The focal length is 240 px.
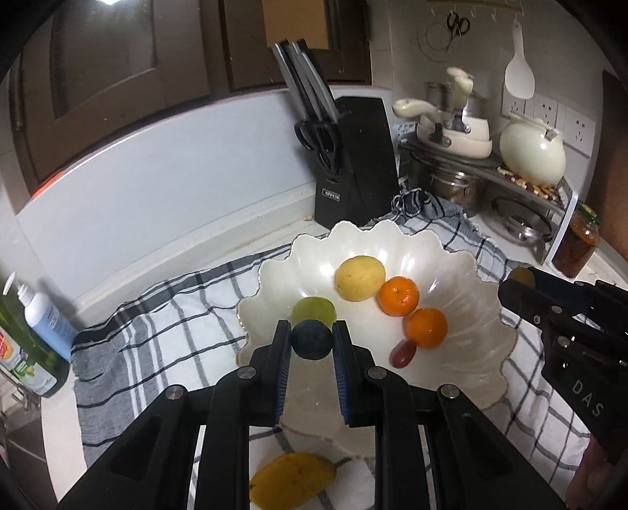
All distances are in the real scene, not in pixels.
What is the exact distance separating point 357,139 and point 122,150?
0.34 meters

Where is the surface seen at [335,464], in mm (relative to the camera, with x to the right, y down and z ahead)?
(23, 182, 167)

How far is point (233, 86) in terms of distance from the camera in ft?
1.05

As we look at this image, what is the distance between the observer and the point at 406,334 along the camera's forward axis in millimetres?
257

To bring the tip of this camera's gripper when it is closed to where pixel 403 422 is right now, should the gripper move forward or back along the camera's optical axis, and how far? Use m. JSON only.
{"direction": "back", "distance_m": 0.080}

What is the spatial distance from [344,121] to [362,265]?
197mm

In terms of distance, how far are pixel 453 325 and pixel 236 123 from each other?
1.358 feet

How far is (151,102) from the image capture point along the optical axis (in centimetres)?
23.2

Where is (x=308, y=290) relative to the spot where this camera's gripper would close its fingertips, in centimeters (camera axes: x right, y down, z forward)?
(-0.3, -0.4, 17.6)

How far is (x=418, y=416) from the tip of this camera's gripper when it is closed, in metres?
0.08

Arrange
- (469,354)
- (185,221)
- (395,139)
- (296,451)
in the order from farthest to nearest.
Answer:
(395,139)
(185,221)
(469,354)
(296,451)

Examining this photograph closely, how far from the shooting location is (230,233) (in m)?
0.40

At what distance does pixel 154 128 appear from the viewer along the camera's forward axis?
24.2 centimetres

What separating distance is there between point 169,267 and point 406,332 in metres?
0.37

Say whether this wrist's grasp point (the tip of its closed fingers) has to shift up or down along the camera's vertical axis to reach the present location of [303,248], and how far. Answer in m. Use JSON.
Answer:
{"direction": "up", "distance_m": 0.058}

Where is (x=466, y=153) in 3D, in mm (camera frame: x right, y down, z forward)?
(302, -220, 360)

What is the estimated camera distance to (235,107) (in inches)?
11.65

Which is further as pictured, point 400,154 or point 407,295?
point 400,154

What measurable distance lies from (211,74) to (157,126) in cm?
14.2

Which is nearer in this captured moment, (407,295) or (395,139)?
(407,295)

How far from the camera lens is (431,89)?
34.5 cm

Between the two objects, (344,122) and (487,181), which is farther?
(487,181)

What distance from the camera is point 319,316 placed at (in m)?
0.24

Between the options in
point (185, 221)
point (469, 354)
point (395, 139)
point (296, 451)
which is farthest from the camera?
point (395, 139)

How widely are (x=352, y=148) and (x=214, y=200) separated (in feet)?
0.76

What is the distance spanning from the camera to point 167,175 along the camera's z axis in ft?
0.96

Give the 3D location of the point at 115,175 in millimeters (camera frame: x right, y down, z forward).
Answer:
(-277, -130, 239)
